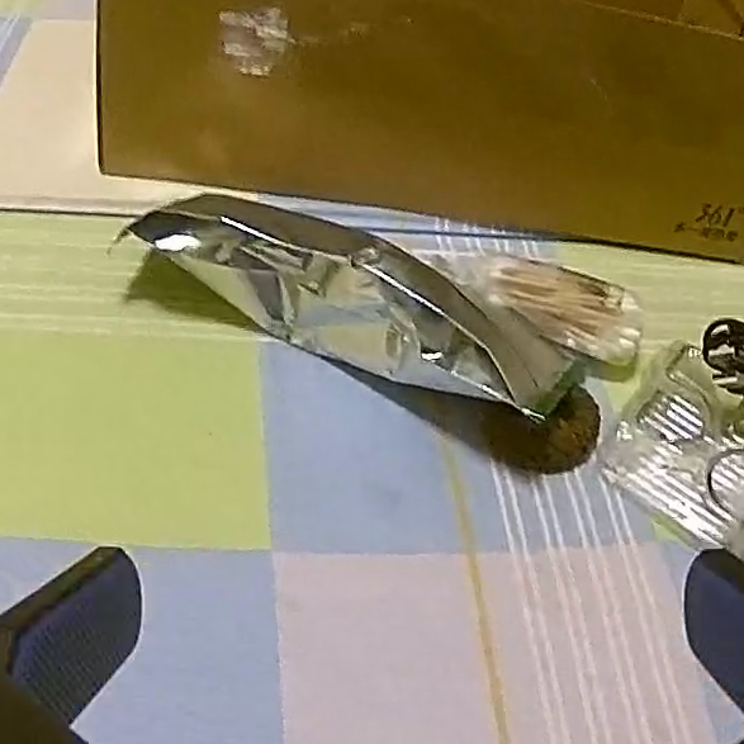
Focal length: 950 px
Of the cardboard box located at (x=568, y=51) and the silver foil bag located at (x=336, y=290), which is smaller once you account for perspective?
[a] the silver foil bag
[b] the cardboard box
a
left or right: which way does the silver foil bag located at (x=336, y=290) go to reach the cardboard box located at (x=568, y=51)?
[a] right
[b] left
a
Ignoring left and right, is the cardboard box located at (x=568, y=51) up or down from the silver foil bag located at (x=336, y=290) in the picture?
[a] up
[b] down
a
